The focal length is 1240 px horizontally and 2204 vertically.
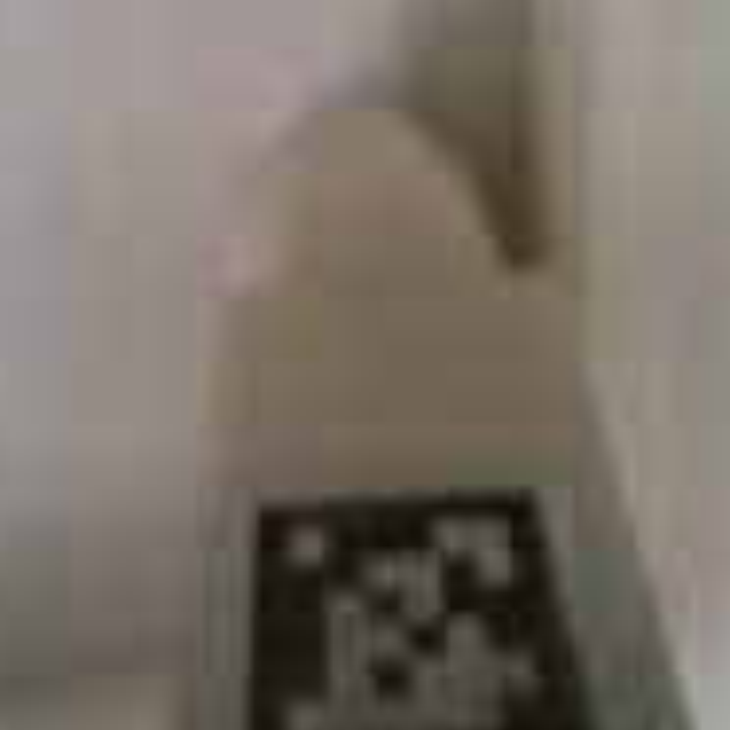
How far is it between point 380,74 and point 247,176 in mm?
16

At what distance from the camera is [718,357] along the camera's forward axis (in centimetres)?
11.6

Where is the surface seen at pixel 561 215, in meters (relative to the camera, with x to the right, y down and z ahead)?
(0.020, -0.009, 0.129)

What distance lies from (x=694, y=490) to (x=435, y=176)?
0.03m

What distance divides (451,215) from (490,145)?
10 mm

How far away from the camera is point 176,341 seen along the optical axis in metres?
0.14

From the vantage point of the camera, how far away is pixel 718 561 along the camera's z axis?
0.12 meters

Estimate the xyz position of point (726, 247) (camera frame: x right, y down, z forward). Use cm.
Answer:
(3.3, -0.6, 11.4)

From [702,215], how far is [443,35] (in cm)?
3.3

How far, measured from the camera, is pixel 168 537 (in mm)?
144

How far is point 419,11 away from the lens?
13.4 centimetres

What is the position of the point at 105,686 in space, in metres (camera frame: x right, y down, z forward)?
(-0.031, 0.021, 0.146)

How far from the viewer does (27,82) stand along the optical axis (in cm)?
13.2

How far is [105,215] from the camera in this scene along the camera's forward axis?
0.14 m

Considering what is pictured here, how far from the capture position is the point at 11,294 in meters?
0.14

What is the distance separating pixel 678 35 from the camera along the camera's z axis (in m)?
0.11

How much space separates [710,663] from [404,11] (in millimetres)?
50

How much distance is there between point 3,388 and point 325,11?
1.71 inches
